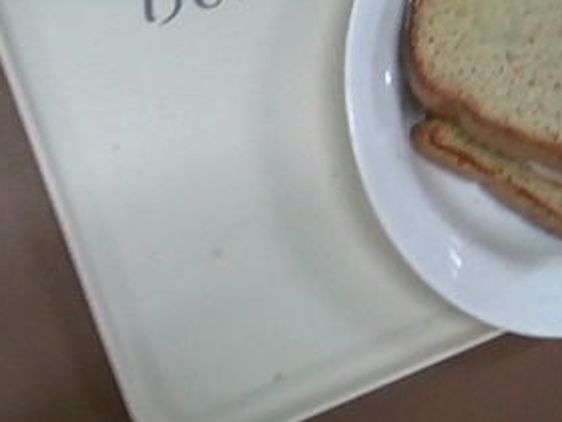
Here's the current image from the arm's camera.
pixel (1,33) or pixel (436,212) nearer to camera
Reply in plain English.
Answer: Pixel (1,33) is closest.
So how far away from us is pixel (167,236) in this picture? Reply in plain English.
Answer: 33.0 cm.
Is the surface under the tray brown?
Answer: Yes, it's brown.
Let me know whether the plate located at (450,224) is farther from the camera than 69 cm.
Answer: No
Work out how far pixel (167,236) is from the tray located at (209,224). Reply in plain English.
Answer: approx 1.9 cm
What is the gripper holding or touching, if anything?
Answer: Nothing that can be seen.
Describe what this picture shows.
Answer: A sandwich made with sliced bread sits on a white plate, which rests partly on a pale tray with some dark lettering near the top.
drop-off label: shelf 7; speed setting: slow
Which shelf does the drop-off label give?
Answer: The drop-off label gives shelf 7.
